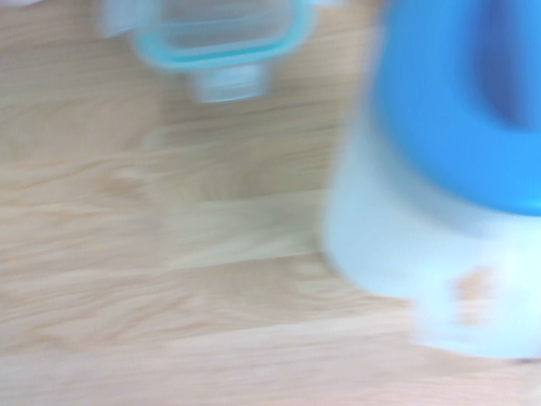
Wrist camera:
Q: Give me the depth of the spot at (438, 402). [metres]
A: about 0.408 m
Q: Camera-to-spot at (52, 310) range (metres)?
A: about 0.421 m
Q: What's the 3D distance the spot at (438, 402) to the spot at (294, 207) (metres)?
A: about 0.176 m
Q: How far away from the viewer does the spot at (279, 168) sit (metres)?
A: about 0.454 m
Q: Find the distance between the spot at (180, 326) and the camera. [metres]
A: about 0.420 m
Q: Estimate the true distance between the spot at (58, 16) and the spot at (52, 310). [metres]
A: about 0.247 m
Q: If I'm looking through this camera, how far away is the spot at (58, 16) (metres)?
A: about 0.487 m
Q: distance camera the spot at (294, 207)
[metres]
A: about 0.445 m
